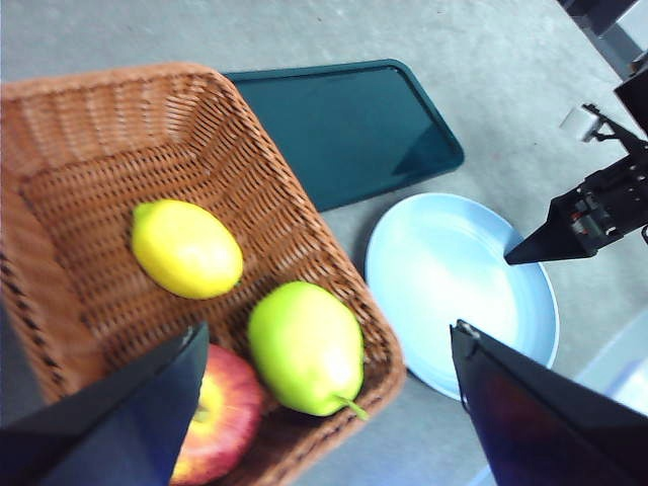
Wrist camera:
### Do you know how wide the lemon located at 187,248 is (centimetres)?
5.7 centimetres

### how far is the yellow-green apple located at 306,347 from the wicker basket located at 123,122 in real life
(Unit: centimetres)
22.6 centimetres

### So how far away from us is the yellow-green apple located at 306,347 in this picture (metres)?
0.270 metres

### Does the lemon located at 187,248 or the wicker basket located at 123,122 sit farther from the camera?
The wicker basket

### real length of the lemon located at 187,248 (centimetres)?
8.3 centimetres

